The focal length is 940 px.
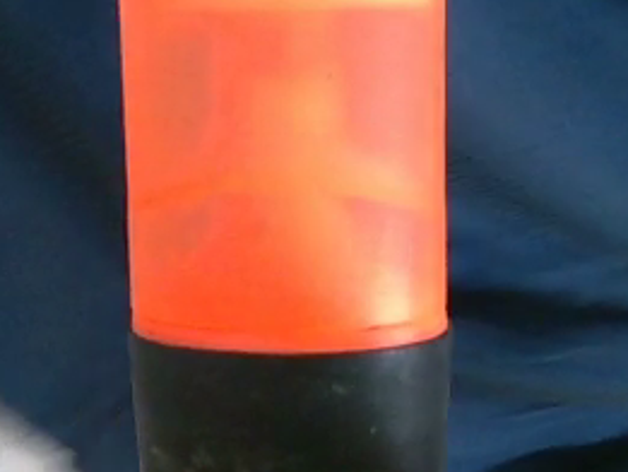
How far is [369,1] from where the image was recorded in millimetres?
69

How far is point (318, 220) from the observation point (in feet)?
0.230

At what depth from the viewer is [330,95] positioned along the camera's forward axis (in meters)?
0.069

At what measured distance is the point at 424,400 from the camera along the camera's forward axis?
0.249 feet

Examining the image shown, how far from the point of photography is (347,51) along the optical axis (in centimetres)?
6.9

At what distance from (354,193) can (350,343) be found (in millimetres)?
11

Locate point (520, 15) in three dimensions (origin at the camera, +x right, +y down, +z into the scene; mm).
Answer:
(38, -40, 172)

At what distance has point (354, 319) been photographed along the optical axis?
72mm

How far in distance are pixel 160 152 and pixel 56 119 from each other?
0.373 feet

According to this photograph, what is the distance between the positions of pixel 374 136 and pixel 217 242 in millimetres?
14

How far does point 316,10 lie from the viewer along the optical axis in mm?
68

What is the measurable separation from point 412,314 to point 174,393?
0.020 m

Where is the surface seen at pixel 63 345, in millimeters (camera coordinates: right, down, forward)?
(-50, 22, 187)

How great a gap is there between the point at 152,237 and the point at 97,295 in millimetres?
119

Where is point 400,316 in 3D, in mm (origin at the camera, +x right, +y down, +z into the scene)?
(7, 6, 74)

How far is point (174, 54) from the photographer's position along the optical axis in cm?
7.0

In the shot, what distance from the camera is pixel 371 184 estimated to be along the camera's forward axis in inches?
2.80
